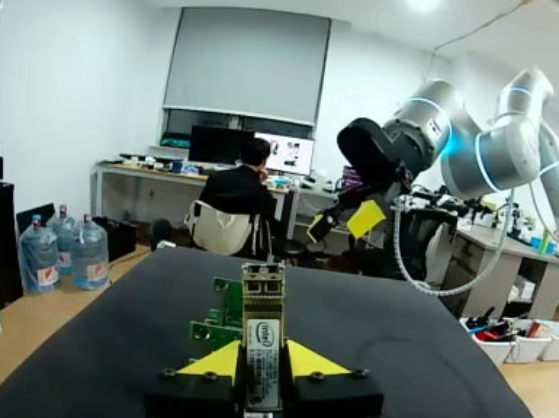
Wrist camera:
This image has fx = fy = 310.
Operator: Estimate the distance between the camera and the optical module located at x=260, y=311. Use feet. Use a full sentence.
Robot: The depth at the optical module located at x=260, y=311 is 0.4 feet.
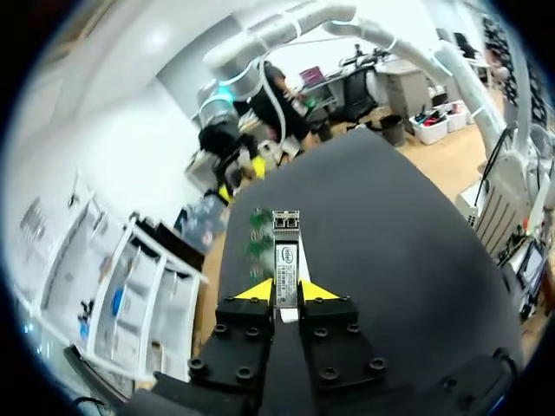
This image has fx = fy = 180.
Operator: Estimate the distance between the camera and the small silver optical module located at x=285, y=259. Use feet. Use a full sentence.
Robot: The depth at the small silver optical module located at x=285, y=259 is 0.4 feet.
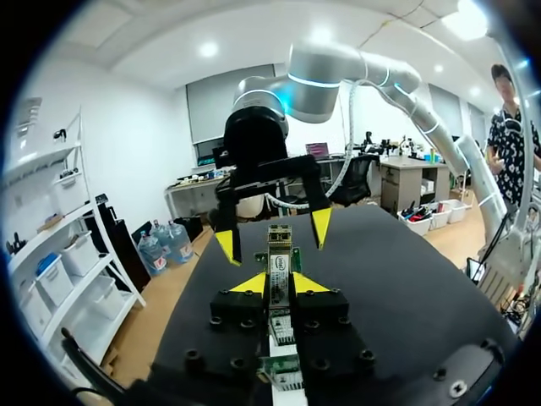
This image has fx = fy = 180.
Operator: Estimate the distance between the camera and the optical module located at x=279, y=266. Use feet. Use a full sentence.
Robot: The depth at the optical module located at x=279, y=266 is 0.3 feet.
